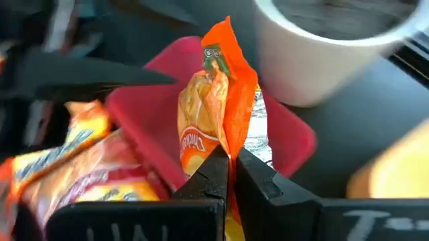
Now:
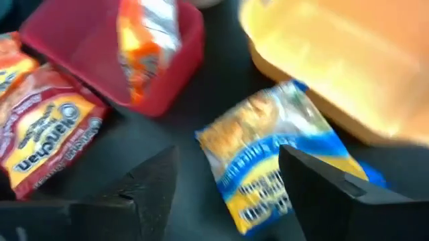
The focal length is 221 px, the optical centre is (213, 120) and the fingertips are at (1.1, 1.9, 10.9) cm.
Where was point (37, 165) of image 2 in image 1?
out of view
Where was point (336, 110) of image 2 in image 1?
out of view
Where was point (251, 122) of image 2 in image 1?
out of view
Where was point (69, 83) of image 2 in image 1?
[138, 161]
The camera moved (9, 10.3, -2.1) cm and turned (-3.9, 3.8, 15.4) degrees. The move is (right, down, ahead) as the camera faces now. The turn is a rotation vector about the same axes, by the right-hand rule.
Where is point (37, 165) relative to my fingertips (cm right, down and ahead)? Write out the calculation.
Same point in image 1: out of view, so can't triangulate
Depth ≈ 24.4 cm
Right of the camera ≈ -19.6 cm
Down from the camera ≈ 5.1 cm
Offset = (right, down, depth) - fingertips = (-19.6, 5.1, 24.4) - (1.1, 1.9, 10.9) = (-20.7, 3.2, 13.5) cm
Would closing now pinch that exact spot? no
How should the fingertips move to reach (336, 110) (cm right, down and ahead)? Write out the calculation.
Same point in image 1: out of view, so can't triangulate
Depth ≈ 21.2 cm
Right of the camera ≈ 12.0 cm
Down from the camera ≈ -0.9 cm
Offset = (right, down, depth) - fingertips = (12.0, -0.9, 21.2) - (1.1, 1.9, 10.9) = (10.9, -2.8, 10.3) cm
Would closing now pinch that exact spot? no
